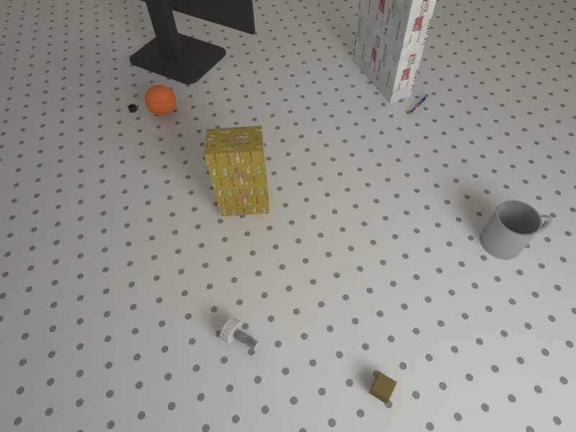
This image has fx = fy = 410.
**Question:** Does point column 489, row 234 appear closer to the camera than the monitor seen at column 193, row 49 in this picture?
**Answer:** Yes

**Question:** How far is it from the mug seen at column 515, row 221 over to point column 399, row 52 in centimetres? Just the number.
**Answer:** 42.1

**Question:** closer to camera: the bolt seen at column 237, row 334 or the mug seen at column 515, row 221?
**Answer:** bolt

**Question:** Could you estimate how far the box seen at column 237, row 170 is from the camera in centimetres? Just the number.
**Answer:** 70.0

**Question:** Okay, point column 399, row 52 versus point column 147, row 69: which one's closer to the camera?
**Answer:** point column 399, row 52

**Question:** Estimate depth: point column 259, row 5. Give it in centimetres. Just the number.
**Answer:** 126.4

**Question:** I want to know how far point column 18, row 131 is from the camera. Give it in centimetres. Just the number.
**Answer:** 96.2

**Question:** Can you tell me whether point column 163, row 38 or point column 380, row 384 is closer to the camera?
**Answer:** point column 380, row 384

